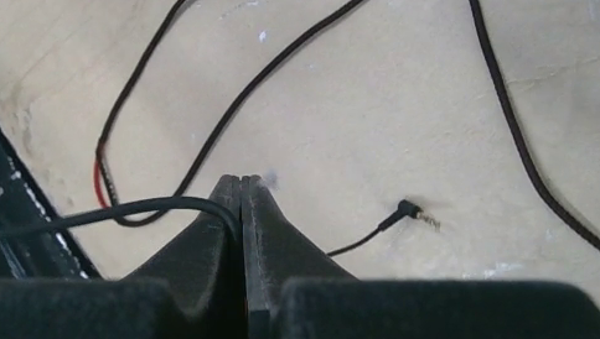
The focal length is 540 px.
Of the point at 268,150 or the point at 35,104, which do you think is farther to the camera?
the point at 35,104

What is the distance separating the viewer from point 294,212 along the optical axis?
338 millimetres

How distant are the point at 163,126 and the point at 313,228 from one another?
13.0cm

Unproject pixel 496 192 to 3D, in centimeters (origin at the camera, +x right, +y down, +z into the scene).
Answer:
(10.0, 1.1, 28.7)

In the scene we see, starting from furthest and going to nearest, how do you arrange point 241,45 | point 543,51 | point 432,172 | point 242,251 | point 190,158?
point 190,158
point 241,45
point 432,172
point 543,51
point 242,251

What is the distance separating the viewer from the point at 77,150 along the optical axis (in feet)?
1.361

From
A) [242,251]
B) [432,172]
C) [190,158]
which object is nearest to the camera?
[242,251]

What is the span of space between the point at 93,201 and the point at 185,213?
3.56 inches

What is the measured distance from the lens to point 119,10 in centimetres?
37.9

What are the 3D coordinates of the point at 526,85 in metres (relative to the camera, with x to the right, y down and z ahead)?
(0.111, -0.042, 0.275)

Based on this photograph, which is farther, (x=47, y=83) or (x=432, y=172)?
(x=47, y=83)

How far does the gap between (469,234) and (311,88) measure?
11.9cm

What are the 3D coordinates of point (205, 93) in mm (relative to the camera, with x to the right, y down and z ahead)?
(-64, -51, 356)

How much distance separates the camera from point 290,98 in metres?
0.330

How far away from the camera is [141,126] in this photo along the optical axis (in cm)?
38.4

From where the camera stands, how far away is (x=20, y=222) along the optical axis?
0.450m

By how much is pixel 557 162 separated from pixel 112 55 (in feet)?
0.984

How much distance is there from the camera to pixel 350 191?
0.321m

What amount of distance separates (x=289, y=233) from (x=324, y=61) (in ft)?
0.757

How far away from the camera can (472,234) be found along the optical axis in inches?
11.61

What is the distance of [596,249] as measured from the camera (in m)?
0.272

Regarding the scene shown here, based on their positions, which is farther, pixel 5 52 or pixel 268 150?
pixel 5 52
